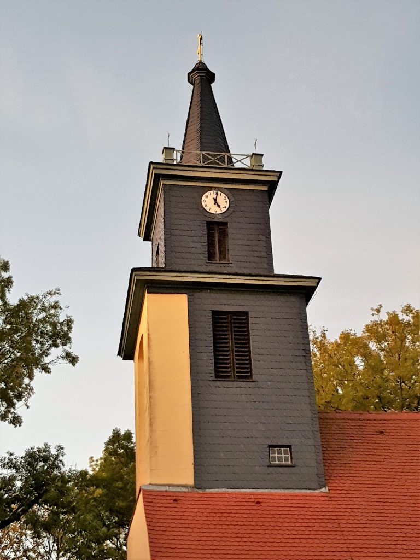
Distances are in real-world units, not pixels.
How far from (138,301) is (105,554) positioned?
9.81 m

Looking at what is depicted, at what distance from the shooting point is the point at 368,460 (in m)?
20.1

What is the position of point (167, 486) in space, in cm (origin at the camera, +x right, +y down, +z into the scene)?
(-96, 469, 1834)

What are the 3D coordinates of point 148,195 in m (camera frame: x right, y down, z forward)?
(-1.81, -2.49, 23.86)

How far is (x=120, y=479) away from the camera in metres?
28.4

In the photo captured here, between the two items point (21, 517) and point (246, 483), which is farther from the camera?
point (21, 517)

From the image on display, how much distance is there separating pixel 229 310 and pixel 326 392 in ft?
32.3

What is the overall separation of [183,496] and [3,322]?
28.2 feet

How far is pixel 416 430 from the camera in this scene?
21.4m

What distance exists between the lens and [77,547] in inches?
1015

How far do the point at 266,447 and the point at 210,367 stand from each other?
7.80ft

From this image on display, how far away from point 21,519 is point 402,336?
15099 mm

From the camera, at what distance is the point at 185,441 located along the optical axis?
1889 centimetres

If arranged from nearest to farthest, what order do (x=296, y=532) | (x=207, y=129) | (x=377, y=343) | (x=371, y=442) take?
(x=296, y=532) < (x=371, y=442) < (x=207, y=129) < (x=377, y=343)

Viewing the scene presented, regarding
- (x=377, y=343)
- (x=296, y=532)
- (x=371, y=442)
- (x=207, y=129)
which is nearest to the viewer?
(x=296, y=532)

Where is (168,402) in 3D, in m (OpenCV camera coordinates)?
(-1.00, 2.93, 19.30)

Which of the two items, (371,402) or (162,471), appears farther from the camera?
(371,402)

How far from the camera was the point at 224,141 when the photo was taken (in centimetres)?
2502

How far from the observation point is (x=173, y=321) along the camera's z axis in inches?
800

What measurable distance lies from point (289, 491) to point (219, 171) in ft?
29.7

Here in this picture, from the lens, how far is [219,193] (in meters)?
22.8

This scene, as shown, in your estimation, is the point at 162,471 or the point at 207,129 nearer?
the point at 162,471

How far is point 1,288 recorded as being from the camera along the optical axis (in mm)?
24031
